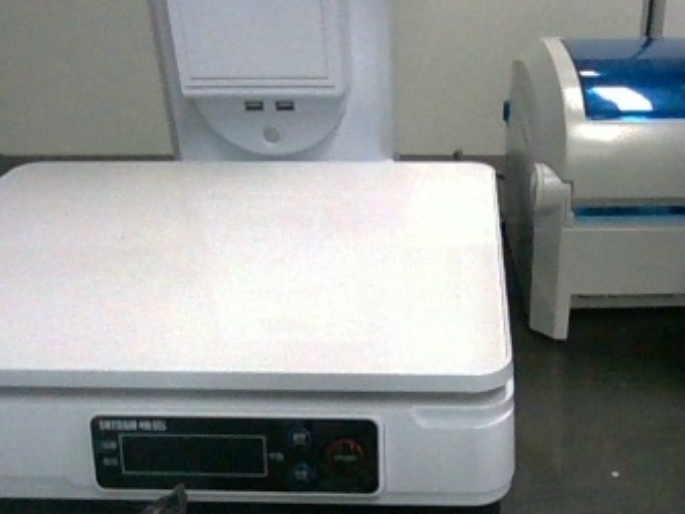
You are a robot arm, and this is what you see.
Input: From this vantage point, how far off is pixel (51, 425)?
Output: That's 387 millimeters.
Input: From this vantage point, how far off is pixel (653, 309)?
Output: That's 568 millimeters.
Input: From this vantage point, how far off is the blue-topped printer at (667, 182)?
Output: That's 486 millimeters.
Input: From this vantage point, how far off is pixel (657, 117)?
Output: That's 484 millimeters.
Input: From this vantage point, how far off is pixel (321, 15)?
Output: That's 617 millimeters.
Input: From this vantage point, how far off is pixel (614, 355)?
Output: That's 519 millimeters.
